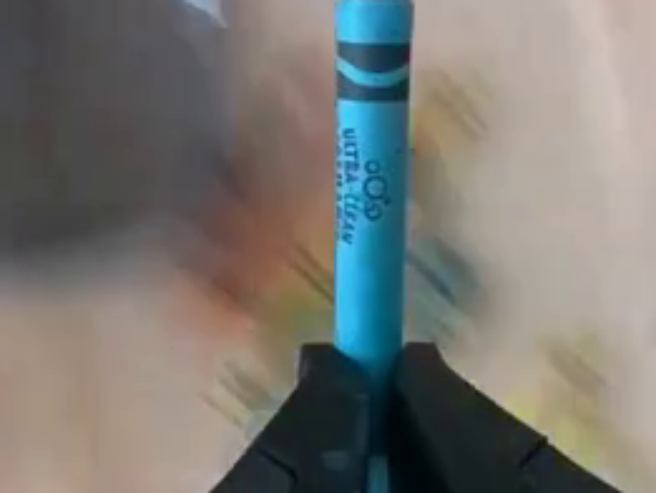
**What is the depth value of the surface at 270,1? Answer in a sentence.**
The camera sees the surface at 270,1 at a depth of 0.242 m.

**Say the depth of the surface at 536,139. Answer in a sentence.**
The distance from the camera to the surface at 536,139 comes out to 0.237 m.

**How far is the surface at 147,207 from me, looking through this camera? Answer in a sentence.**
The camera sees the surface at 147,207 at a depth of 0.242 m.

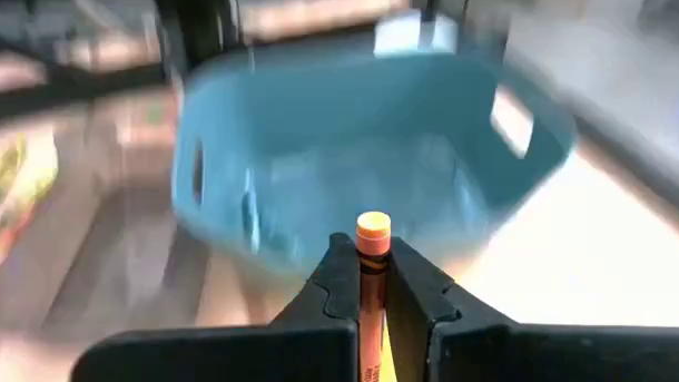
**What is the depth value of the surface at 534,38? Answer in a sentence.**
The camera sees the surface at 534,38 at a depth of 2.304 m.

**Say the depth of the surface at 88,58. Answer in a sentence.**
The distance from the camera to the surface at 88,58 comes out to 0.558 m.

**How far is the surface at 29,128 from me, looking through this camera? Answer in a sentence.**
The camera sees the surface at 29,128 at a depth of 0.451 m.

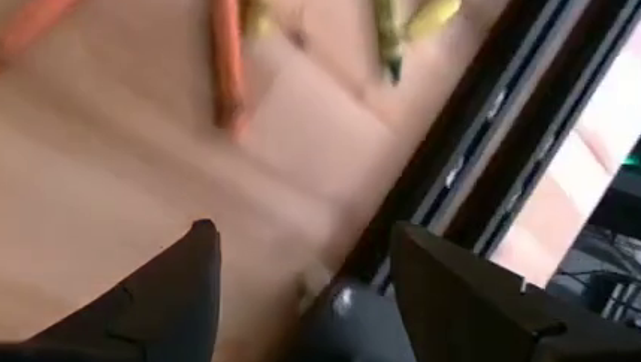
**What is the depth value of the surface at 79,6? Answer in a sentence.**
The camera sees the surface at 79,6 at a depth of 0.141 m.

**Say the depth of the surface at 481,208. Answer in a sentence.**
The distance from the camera to the surface at 481,208 comes out to 0.271 m.

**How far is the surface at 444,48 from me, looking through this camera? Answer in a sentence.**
The camera sees the surface at 444,48 at a depth of 0.233 m.

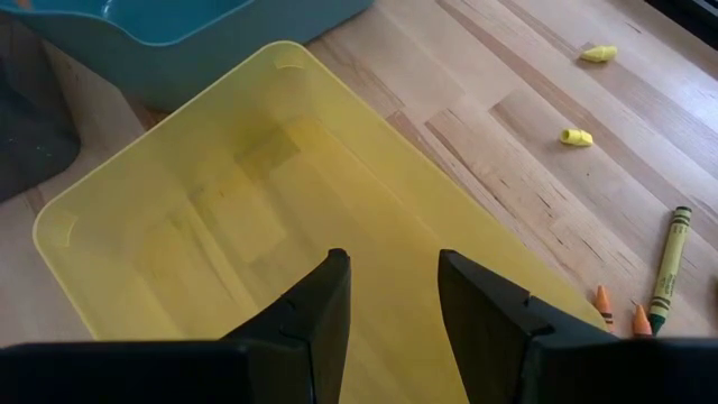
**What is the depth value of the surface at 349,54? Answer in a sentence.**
The camera sees the surface at 349,54 at a depth of 0.306 m.

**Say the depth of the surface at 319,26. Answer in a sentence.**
The distance from the camera to the surface at 319,26 comes out to 0.291 m.

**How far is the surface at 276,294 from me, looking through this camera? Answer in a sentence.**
The camera sees the surface at 276,294 at a depth of 0.242 m.

